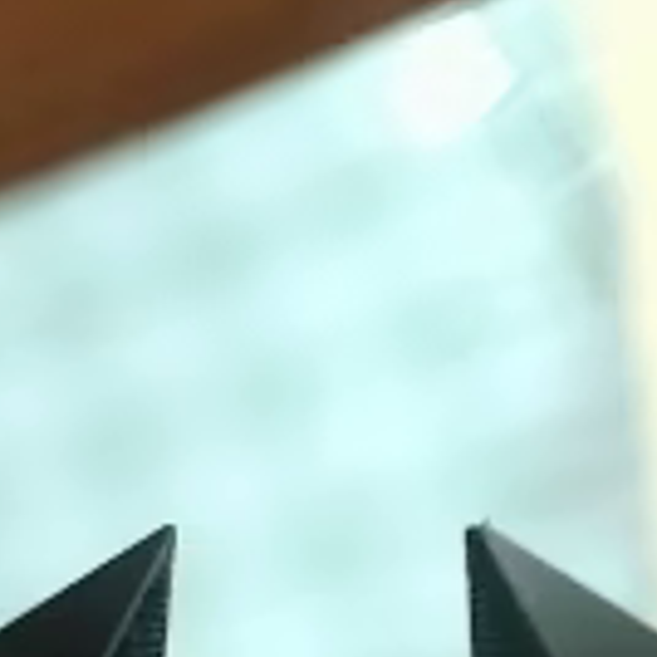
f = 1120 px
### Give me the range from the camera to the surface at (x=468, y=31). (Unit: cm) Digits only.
50.6

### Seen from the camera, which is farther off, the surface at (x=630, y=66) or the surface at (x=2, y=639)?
surface at (x=630, y=66)

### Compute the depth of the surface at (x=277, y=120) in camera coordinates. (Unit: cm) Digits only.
52.9

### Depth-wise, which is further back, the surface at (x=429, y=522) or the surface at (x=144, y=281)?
surface at (x=144, y=281)

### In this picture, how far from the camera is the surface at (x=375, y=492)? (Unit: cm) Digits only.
46.2

